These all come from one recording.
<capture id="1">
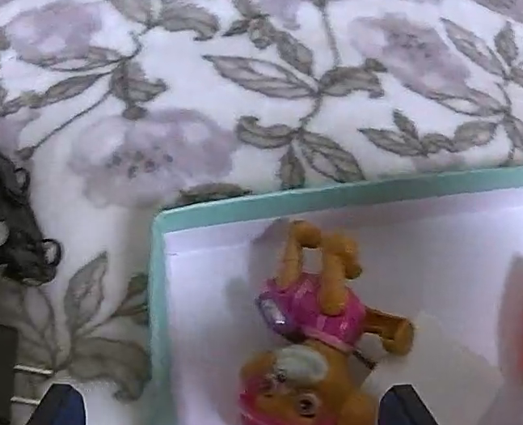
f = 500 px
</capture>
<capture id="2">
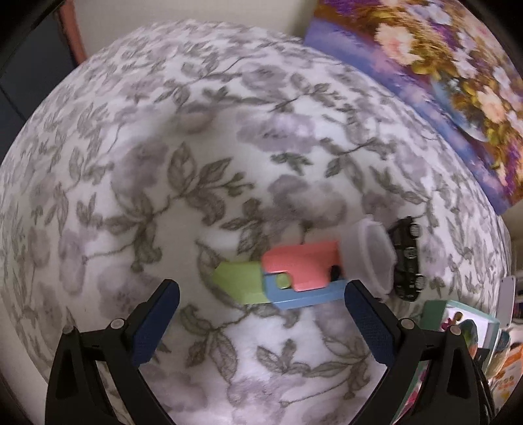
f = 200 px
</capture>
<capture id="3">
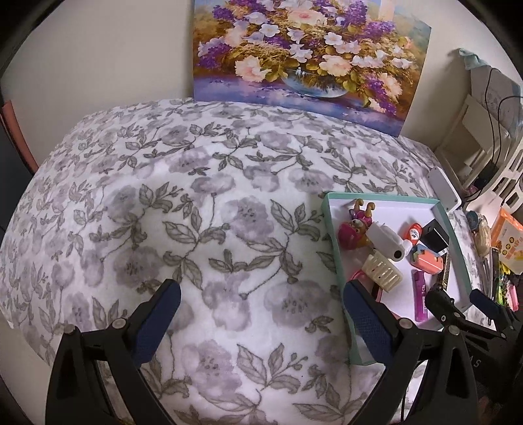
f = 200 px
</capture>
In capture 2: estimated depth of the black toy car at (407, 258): 12.9 centimetres
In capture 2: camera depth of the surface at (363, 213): 16.6 centimetres
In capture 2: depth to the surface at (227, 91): 19.2 centimetres
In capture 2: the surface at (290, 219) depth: 15.7 centimetres
